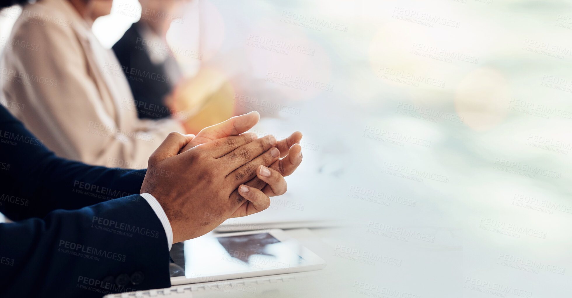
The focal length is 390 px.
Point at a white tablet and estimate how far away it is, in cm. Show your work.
Pixel: (244, 256)
Endpoints: (185, 261), (324, 261)
Span in the image = 324 - 185 = 139 px
Actual span ~ 19.1 cm
Depth = focal length * actual span / span in the image = 390 * 19.1 / 139 = 53.6 cm
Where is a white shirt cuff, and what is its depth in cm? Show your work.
Pixel: (160, 216)
Endpoints: (146, 192), (172, 245)
Span in the image = sqrt((172 - 146)**2 + (245 - 192)**2) = 59 px
Actual span ~ 6.0 cm
Depth = focal length * actual span / span in the image = 390 * 6.0 / 59 = 39.7 cm
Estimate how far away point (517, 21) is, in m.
0.777
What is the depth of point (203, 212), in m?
0.450
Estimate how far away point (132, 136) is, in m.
0.799
